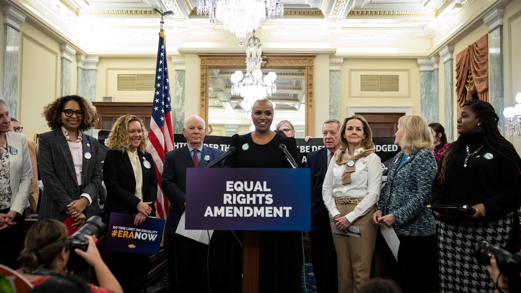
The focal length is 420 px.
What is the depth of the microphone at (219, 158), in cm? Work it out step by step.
Edges: (205, 167), (235, 147)
Real span across the view ≈ 19.3 cm
Span in the image = sqrt((235 - 205)^2 + (167 - 147)^2) = 36 px
Depth = focal length * real span / span in the image = 420 * 19.3 / 36 = 225.2 cm
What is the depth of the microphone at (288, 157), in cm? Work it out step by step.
Edges: (280, 144), (296, 168)
Real span across the view ≈ 15.7 cm
Span in the image = sqrt((296 - 280)^2 + (168 - 144)^2) = 29 px
Depth = focal length * real span / span in the image = 420 * 15.7 / 29 = 227.4 cm
